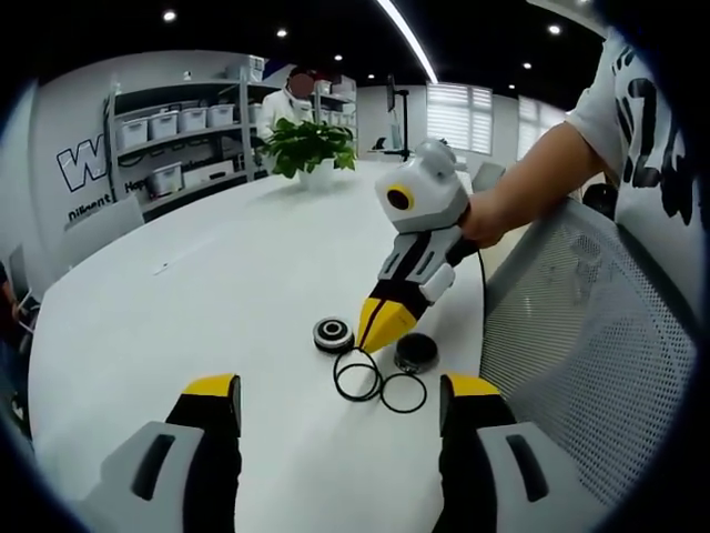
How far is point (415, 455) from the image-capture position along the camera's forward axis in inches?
5.55

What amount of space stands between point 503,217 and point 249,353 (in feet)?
1.06

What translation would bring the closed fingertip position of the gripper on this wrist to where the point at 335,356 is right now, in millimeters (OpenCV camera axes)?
(-19, 31, 120)

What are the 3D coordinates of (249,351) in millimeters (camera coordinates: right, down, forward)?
(-114, 90, 237)

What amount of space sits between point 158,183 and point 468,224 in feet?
7.87

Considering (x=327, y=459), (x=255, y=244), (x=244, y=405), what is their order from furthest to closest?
(x=255, y=244), (x=244, y=405), (x=327, y=459)

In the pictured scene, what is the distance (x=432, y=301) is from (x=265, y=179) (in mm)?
1343

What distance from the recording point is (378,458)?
143 millimetres

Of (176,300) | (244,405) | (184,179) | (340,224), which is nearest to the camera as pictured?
(244,405)

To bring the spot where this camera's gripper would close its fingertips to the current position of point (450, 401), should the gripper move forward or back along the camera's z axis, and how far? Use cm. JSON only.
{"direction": "back", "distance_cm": 3.5}

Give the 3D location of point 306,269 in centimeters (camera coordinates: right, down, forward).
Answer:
(-7.2, -0.3, 38.3)

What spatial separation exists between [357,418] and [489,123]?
19.227ft

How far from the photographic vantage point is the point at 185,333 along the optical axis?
250 mm

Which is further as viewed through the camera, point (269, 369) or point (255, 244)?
point (255, 244)

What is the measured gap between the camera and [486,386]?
8.4 cm

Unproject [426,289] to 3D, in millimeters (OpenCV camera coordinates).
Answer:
(61, 14, 180)

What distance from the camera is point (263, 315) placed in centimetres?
28.8

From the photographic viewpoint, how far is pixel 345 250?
17.26 inches

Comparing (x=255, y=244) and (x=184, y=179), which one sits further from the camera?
(x=184, y=179)

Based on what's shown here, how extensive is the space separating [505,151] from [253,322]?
5.82m

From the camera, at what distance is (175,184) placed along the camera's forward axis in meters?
1.69

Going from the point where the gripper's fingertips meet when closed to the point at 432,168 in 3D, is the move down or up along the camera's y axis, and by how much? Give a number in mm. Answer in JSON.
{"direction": "up", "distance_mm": 151}

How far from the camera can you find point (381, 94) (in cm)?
420.5

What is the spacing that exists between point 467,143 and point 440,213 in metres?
5.58

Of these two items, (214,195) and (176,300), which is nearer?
(176,300)

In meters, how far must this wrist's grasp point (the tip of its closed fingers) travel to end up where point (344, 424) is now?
0.09

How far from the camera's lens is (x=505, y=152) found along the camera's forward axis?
3939 millimetres
